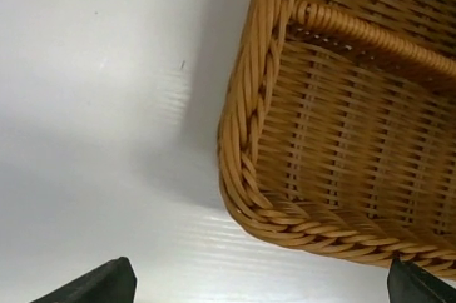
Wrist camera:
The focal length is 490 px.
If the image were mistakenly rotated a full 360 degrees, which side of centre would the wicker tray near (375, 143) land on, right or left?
Right.

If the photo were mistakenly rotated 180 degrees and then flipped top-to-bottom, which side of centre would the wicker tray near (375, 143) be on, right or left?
Left.

